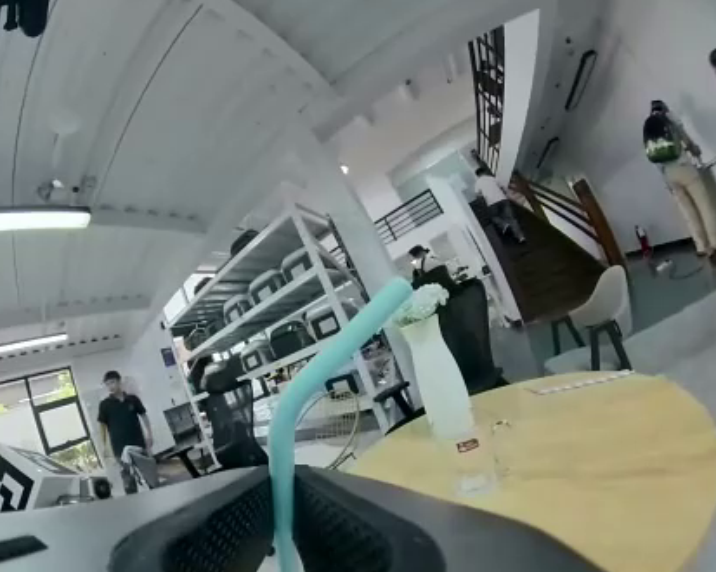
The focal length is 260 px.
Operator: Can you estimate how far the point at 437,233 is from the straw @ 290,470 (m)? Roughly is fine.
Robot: 6.9
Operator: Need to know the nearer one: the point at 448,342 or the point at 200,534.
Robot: point at 200,534
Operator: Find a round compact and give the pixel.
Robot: not visible
